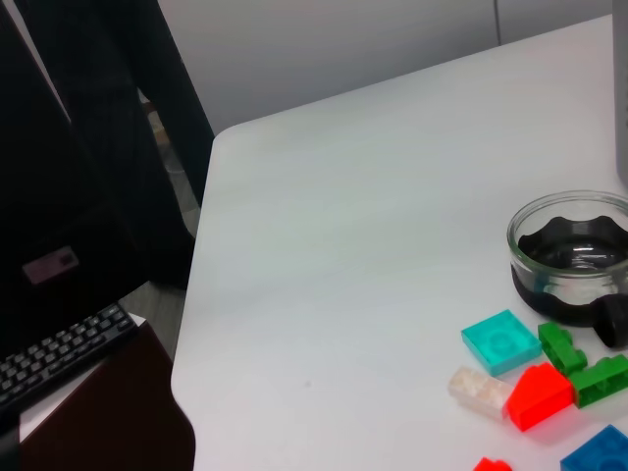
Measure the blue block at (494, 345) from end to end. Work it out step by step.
Real size: about 3.3 cm
Endpoints: (475, 355), (528, 330)
Apparent size = sqrt((528 - 475)^2 + (355 - 330)^2) = 59 px
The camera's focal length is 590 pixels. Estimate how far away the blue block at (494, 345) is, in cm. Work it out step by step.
Depth = focal length * real size / apparent size = 590 * 3.3 / 59 = 33.0 cm
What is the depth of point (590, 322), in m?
0.329
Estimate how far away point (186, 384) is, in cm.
39.0
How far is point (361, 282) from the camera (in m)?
0.421
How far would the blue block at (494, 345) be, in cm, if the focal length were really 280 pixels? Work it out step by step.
Depth = focal length * real size / apparent size = 280 * 3.3 / 59 = 15.7 cm
